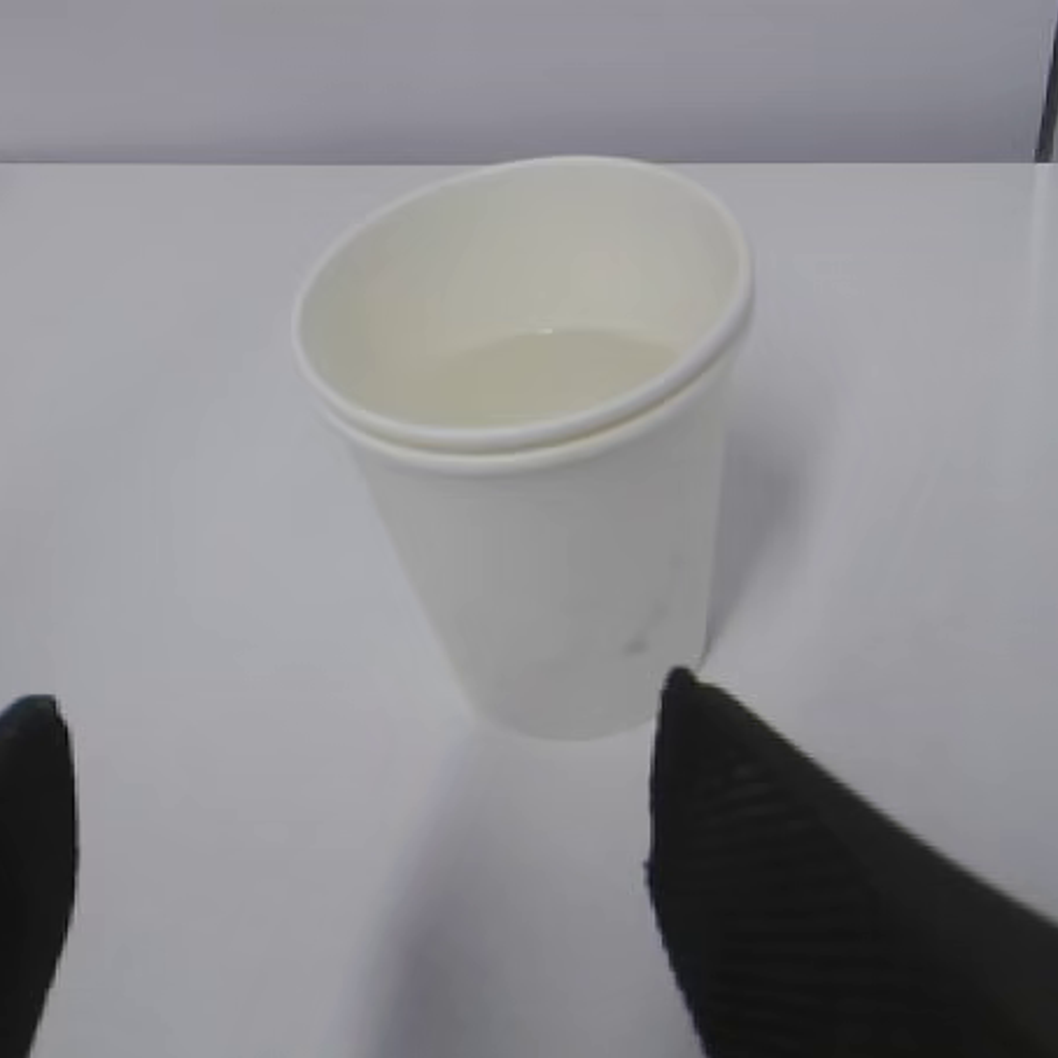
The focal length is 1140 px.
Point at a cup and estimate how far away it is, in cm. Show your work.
Location: (518, 339)
Endpoints: (456, 177), (702, 650)
Size in pixels = √((702 − 456)² + (650 − 177)²) = 533 px
True size ≈ 10.2 cm
Distance = focal length × true size / size in pixels = 1140 × 10.2 / 533 = 21.8 cm
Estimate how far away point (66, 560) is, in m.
0.299
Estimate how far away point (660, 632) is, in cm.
20.6
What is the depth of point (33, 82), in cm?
47.2
